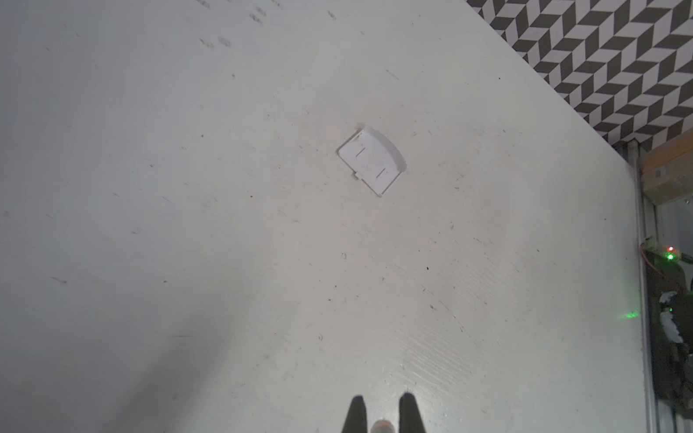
From the lens, pixel (x=89, y=397) is about 0.14 m away.
Pixel (x=480, y=211) and pixel (x=181, y=330) sit about 0.26 m from each other.
The camera is separated from pixel (x=181, y=330) by 0.16 m.
From the camera, pixel (x=441, y=356) is more distant than pixel (x=81, y=311) by 0.05 m.
From the viewpoint of this photo, pixel (x=480, y=211) is 0.28 m away.
Taking pixel (x=68, y=126) as the reference, pixel (x=578, y=182) is farther away by 0.18 m.
